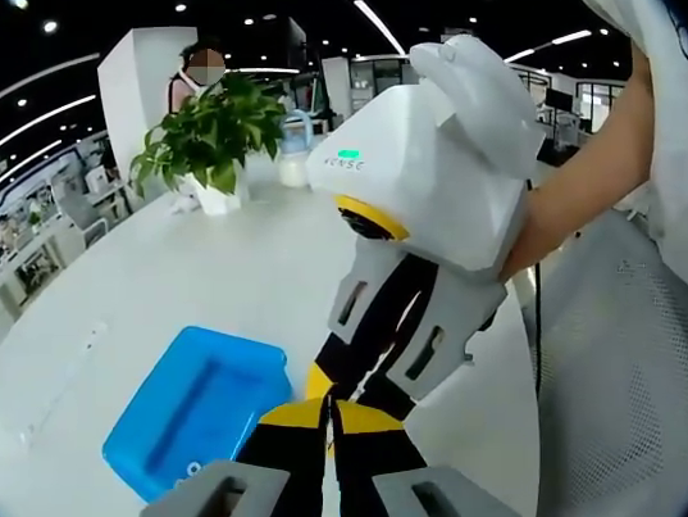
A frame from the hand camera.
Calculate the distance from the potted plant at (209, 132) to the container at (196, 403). 47.3 cm
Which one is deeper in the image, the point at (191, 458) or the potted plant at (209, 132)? the potted plant at (209, 132)
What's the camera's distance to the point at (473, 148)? 7.2 cm
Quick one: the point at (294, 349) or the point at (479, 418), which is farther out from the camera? the point at (294, 349)
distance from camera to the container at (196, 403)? 21.6 cm
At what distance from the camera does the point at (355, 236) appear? 45.7 cm
